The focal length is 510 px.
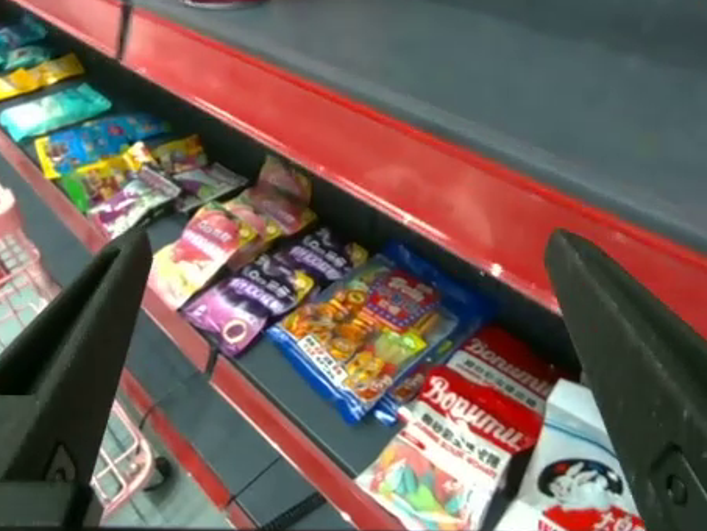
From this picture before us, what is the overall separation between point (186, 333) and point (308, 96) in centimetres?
49.2

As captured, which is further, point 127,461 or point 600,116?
point 127,461

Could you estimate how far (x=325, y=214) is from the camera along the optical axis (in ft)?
2.74

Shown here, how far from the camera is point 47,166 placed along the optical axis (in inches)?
35.16

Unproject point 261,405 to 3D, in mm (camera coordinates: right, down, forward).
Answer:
(-109, 167, 606)

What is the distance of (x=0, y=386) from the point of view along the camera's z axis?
7.7 cm

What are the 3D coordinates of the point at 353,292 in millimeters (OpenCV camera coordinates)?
(0, 37, 679)

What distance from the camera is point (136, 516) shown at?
978 mm

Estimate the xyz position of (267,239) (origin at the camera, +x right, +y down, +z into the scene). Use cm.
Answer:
(-12.9, -3.8, 77.5)

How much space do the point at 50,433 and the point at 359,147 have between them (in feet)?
0.67

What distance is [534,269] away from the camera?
21.2 centimetres

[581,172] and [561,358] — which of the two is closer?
[581,172]

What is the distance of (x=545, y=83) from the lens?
284mm

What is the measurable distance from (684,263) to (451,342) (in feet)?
1.56

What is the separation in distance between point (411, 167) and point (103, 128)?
94.7 centimetres

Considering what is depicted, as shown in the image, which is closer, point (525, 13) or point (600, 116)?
point (600, 116)

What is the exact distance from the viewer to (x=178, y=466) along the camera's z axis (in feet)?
3.36

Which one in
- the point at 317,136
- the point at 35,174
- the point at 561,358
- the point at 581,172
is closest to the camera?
the point at 581,172

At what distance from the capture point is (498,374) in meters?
0.63

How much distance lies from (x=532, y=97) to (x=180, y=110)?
90.2 centimetres

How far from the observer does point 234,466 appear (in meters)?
0.97

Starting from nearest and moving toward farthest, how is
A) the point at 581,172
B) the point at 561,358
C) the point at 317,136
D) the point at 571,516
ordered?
the point at 581,172, the point at 317,136, the point at 571,516, the point at 561,358
